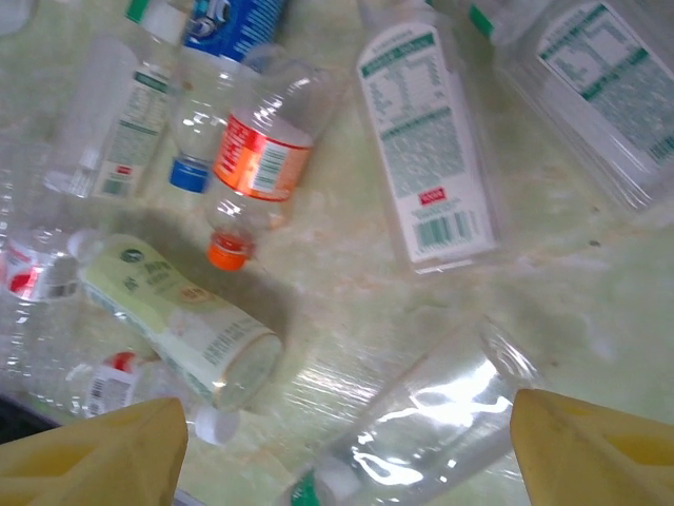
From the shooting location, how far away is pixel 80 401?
431mm

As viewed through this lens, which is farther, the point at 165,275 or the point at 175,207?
the point at 175,207

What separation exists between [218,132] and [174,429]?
24.9cm

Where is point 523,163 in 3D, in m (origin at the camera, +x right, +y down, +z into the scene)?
(0.107, -0.052, 0.237)

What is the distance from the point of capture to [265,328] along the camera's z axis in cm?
29.2

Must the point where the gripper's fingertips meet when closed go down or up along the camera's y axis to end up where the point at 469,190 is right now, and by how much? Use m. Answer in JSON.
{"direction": "up", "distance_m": 0.066}

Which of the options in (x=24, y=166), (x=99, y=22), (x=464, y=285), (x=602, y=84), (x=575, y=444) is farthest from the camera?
(x=24, y=166)

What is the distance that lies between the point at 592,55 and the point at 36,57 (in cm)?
54.3

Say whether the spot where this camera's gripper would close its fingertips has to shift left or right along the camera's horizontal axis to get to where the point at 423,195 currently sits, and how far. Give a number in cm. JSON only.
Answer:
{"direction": "right", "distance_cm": 3.9}

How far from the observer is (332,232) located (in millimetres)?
294

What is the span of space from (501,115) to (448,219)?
94mm

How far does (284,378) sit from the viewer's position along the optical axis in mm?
317

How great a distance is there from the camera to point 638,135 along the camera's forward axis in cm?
16.4

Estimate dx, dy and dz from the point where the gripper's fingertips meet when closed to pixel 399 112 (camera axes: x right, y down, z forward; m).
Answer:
(0.028, -0.107, 0.111)

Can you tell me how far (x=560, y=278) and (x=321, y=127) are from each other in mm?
177

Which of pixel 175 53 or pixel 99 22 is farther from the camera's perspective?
pixel 99 22

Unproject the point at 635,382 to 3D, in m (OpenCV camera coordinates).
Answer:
(0.158, 0.068, 0.216)

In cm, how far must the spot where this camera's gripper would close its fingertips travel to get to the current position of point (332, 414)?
22.2

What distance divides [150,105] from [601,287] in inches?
13.51

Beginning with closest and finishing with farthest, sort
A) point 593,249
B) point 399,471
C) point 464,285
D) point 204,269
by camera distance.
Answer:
point 593,249, point 464,285, point 399,471, point 204,269

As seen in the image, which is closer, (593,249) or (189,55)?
(593,249)

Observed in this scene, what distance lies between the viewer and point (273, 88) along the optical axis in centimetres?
25.9

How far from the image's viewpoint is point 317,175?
0.298m

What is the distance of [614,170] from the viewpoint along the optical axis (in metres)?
0.172

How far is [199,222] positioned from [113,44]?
0.157m

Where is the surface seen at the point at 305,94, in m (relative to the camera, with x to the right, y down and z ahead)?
(-0.022, -0.104, 0.268)

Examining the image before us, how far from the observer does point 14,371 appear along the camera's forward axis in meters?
0.486
